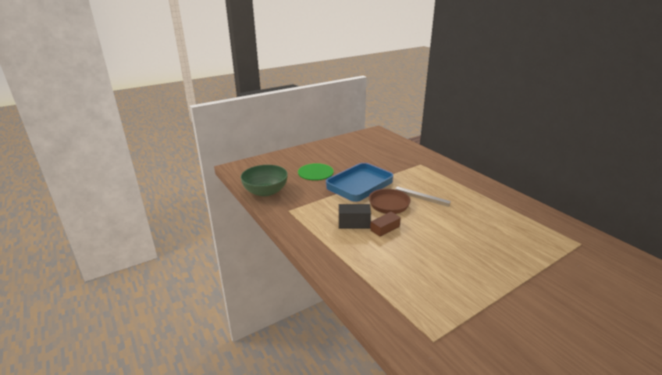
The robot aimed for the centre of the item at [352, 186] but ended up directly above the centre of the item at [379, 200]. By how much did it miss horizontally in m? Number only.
0.11
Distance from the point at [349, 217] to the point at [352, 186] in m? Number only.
0.18
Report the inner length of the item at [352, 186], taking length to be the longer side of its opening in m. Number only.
0.14
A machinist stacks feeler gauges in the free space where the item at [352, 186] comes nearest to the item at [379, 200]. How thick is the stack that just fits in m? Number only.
0.01
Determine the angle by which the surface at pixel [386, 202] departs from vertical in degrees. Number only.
90
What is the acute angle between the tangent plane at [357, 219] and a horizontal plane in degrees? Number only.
90
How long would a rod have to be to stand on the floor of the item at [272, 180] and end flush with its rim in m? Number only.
0.04
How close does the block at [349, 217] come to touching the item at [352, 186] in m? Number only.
0.07
